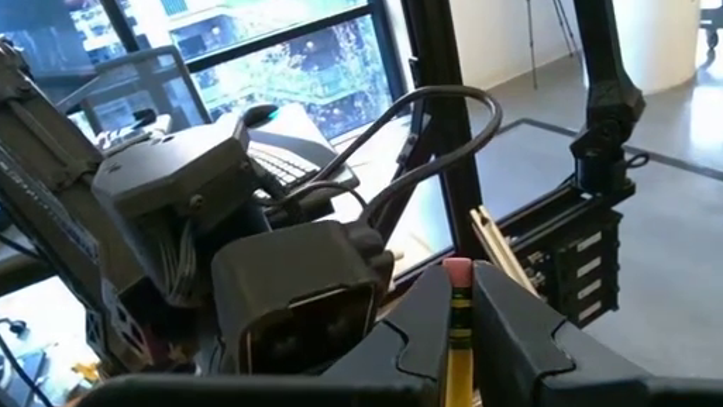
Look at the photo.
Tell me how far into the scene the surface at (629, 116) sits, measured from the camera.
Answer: 53.9 centimeters.
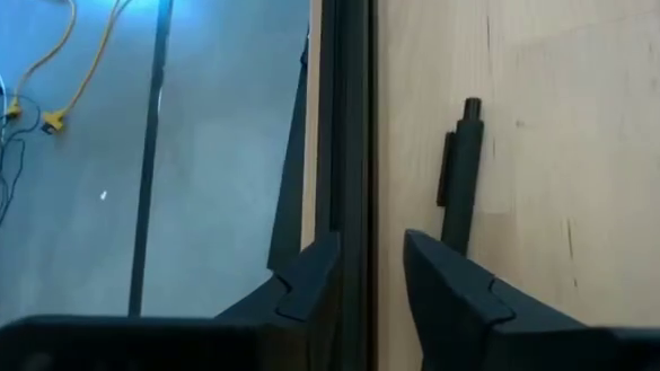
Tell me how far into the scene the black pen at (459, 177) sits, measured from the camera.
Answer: 13.8 centimeters.
